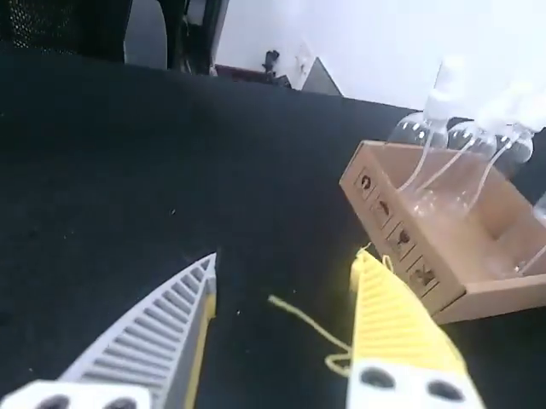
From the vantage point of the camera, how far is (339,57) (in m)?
1.36

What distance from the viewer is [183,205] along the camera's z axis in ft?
1.01

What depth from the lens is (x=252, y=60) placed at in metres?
1.88

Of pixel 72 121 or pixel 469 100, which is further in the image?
pixel 469 100

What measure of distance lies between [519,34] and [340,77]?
66.8cm

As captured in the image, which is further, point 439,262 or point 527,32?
point 527,32

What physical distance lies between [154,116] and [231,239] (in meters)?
0.16

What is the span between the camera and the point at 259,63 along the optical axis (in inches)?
74.31

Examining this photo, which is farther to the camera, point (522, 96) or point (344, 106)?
point (344, 106)

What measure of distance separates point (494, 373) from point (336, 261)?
138mm

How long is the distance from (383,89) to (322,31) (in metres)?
0.47

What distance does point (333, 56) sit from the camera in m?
1.39

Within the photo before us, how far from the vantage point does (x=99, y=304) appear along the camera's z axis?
232mm

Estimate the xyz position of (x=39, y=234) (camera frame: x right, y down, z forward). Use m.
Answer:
(-0.152, 0.020, 0.254)

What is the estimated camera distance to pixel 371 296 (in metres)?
0.11

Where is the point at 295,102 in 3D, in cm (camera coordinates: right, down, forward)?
(3.0, -12.9, 48.6)

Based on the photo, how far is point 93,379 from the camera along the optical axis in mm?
75

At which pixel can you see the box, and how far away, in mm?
(409, 265), 294 mm
